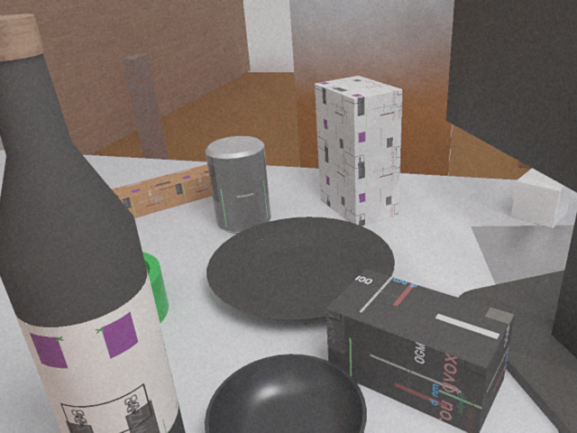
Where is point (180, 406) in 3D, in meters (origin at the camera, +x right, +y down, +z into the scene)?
(-0.087, 0.153, 0.415)

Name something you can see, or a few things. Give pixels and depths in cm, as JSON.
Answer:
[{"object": "plate", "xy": [295, 265], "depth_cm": 58.1}, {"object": "box", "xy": [420, 347], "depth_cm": 36.4}, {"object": "block", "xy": [540, 199], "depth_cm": 61.5}]

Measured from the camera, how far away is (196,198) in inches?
30.11

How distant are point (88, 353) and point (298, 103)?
5.483 feet

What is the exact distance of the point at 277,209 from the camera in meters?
0.720

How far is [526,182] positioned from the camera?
0.620m

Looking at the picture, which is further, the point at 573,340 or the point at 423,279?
the point at 423,279

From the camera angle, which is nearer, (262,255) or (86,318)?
(86,318)

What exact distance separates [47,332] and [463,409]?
11.00 inches

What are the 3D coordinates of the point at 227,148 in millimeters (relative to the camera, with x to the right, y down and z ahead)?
(-75, -84, 633)

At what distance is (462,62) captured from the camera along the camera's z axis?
55.5 centimetres

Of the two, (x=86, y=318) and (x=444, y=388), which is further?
(x=444, y=388)

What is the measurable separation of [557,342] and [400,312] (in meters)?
0.151

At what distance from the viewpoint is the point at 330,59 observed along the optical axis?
176.6 cm

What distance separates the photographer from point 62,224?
26.0cm

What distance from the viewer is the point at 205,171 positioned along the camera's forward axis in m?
0.773

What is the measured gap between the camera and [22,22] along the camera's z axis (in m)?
0.235

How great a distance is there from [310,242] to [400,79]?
1257mm
